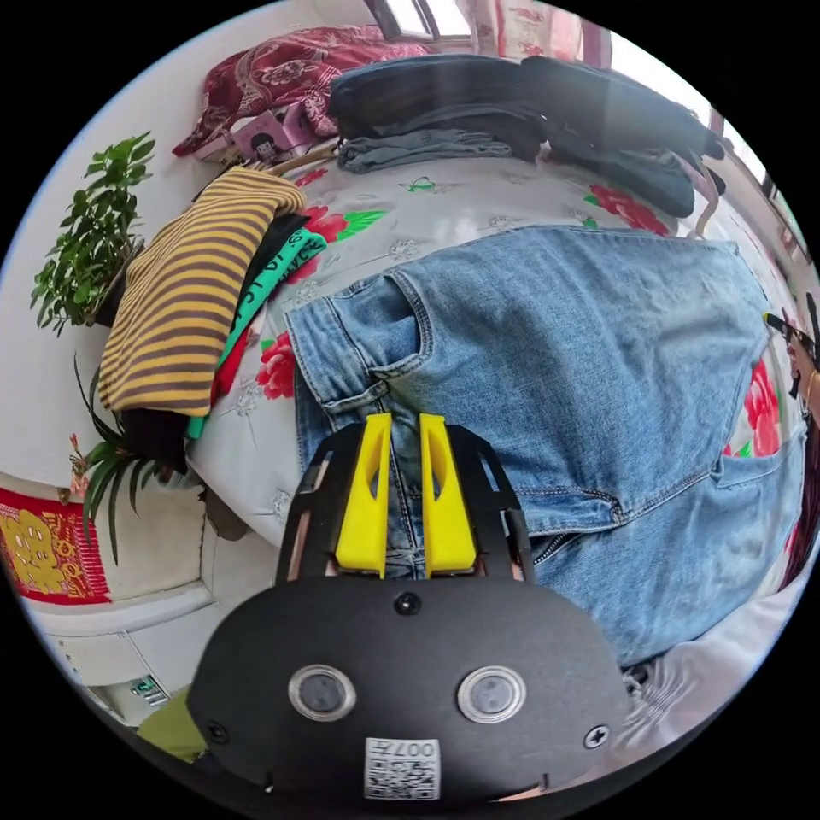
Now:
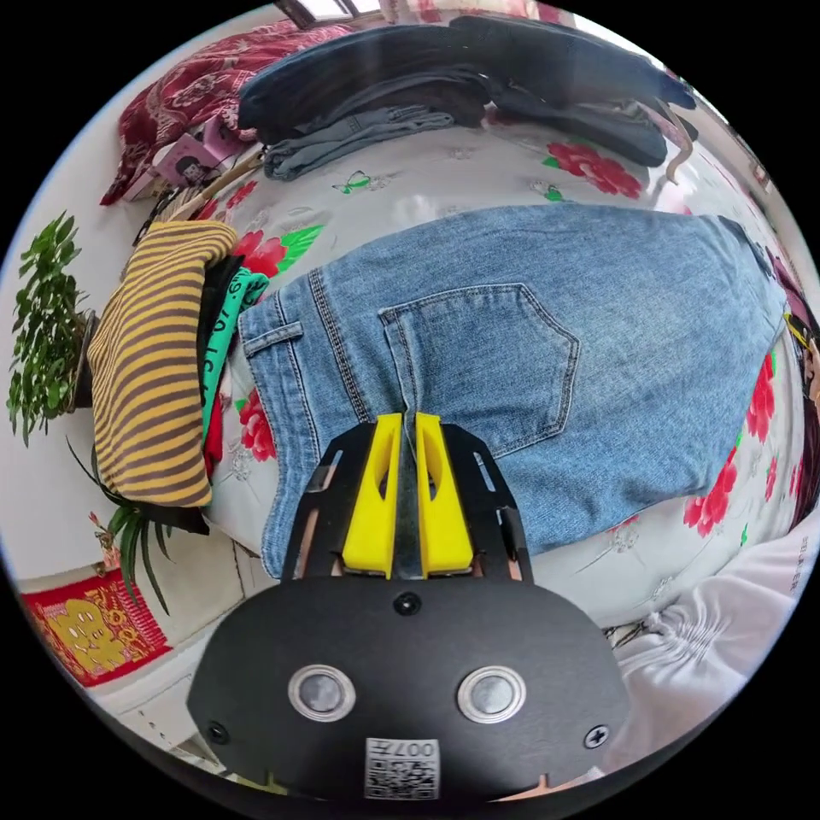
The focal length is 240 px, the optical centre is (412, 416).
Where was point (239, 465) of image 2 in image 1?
[245, 400]
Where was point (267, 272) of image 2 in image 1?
[327, 238]
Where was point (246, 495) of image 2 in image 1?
[242, 433]
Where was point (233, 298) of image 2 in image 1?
[291, 247]
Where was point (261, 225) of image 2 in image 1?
[327, 203]
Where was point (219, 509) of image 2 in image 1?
[206, 446]
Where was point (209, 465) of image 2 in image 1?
[215, 393]
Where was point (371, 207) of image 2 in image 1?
[432, 206]
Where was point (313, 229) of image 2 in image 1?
[376, 213]
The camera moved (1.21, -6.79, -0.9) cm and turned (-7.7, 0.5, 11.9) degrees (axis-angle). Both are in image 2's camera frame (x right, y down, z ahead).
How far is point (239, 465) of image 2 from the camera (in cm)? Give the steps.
Match in image 1: (245, 400)
Lens distortion: too large to triangulate
Depth by eye ≈ 24.2 cm
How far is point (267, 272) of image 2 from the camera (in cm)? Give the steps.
Match in image 1: (327, 238)
Lens distortion: too large to triangulate
Depth by eye ≈ 24.9 cm
